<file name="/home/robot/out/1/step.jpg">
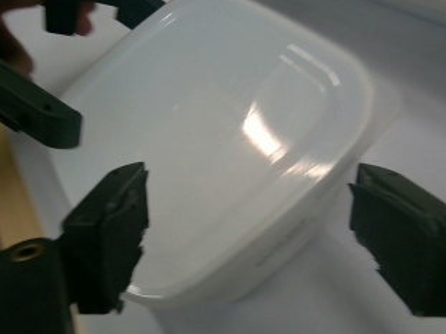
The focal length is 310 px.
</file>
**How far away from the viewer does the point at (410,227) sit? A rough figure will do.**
Approximately 3 inches

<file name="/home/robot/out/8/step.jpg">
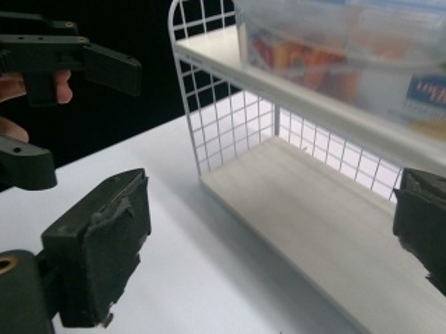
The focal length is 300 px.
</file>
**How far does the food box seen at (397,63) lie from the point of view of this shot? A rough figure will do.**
Approximately 6 inches

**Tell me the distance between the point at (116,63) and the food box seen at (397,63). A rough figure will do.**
Approximately 7 inches

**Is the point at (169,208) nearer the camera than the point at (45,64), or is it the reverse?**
The point at (45,64)

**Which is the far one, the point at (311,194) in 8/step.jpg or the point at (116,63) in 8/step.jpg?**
The point at (311,194) in 8/step.jpg

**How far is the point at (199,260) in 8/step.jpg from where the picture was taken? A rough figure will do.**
Approximately 14 inches

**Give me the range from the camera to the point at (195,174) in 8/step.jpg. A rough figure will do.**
Approximately 18 inches

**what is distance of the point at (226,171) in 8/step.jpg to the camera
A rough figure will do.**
Approximately 18 inches

